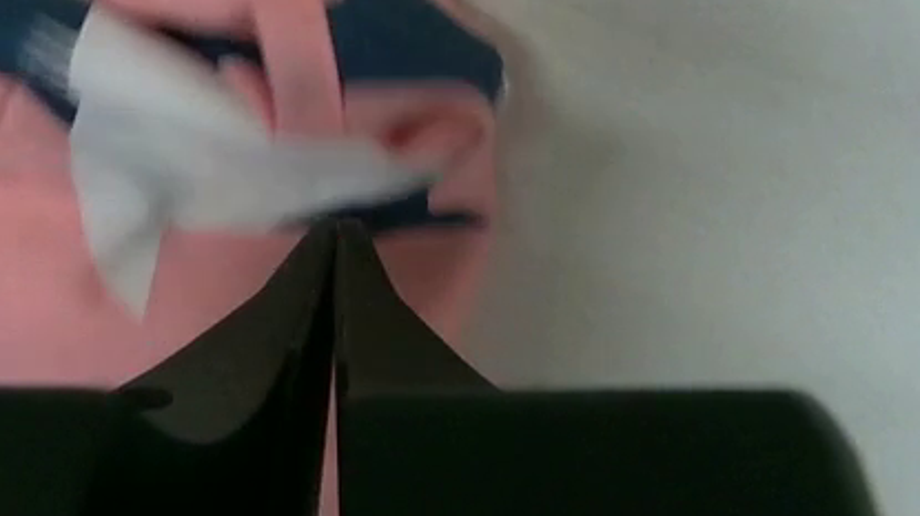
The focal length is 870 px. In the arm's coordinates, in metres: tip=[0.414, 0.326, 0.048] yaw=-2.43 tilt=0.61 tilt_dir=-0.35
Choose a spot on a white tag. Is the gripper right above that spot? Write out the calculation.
White tag: pixel (216, 176)
Going straight down, the gripper lands at: (390, 173)
Error right in the image: about -0.016 m
Error up in the image: about 0.014 m
Image right, in the arm's axes = (cos(yaw), sin(yaw)) = (cos(-2.43), sin(-2.43)) = (-0.757, -0.653)
Image up, in the arm's axes = (-sin(yaw), cos(yaw)) = (0.653, -0.757)
Move = error right * image right + error up * image up = -0.016 * (-0.757, -0.653) + 0.014 * (0.653, -0.757) = (0.021, 0.000) m
Target = tip + move = (0.414, 0.326) + (0.021, 0.000) = (0.435, 0.326) m
Distance to move = sqrt(0.021^2 + 0.000^2) = 0.021 m
Lined up (within 0.02 m)? 0.021 >= 0.02, so no
